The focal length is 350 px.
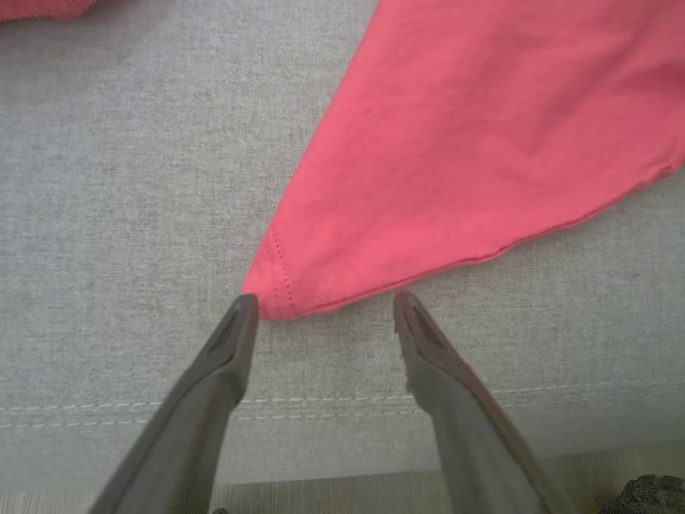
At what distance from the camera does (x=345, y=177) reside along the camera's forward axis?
136mm

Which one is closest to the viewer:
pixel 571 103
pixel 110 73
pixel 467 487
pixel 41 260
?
pixel 467 487

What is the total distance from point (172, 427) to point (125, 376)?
0.09m

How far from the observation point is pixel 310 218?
13.2 cm

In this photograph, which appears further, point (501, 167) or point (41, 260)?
point (501, 167)

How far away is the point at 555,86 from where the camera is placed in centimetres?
16.9

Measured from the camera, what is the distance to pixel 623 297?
0.16 m

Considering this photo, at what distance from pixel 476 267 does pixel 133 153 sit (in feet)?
0.49

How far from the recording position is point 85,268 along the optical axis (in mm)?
127

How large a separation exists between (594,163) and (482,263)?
0.08 m

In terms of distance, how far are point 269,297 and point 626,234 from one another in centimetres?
16.9

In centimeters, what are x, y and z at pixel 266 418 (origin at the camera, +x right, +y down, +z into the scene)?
(-2.9, 6.3, 13.1)

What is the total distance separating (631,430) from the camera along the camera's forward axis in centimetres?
16.1

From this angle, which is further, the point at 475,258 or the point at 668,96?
the point at 668,96

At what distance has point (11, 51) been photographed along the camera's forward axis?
14.5 cm

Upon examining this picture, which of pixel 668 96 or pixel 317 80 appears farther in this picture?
pixel 668 96

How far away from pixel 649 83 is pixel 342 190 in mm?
180

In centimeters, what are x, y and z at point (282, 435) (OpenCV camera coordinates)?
(-2.3, 6.9, 13.1)

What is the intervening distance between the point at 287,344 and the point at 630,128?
197 millimetres

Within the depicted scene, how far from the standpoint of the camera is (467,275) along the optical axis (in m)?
0.15

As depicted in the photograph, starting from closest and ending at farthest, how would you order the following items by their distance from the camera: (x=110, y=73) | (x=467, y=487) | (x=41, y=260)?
1. (x=467, y=487)
2. (x=41, y=260)
3. (x=110, y=73)

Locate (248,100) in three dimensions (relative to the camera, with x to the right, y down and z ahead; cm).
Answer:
(-4.1, -6.9, 15.4)

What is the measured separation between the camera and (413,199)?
146 millimetres
